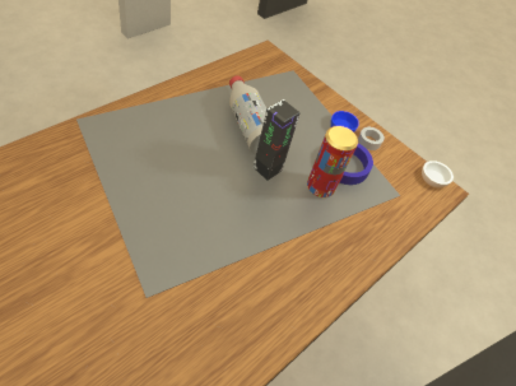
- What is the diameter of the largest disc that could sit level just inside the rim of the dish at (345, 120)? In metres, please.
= 0.053
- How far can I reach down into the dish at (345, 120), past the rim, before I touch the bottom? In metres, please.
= 0.019
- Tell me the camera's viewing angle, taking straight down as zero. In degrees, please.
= 38
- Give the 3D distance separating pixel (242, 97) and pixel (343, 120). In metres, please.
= 0.228
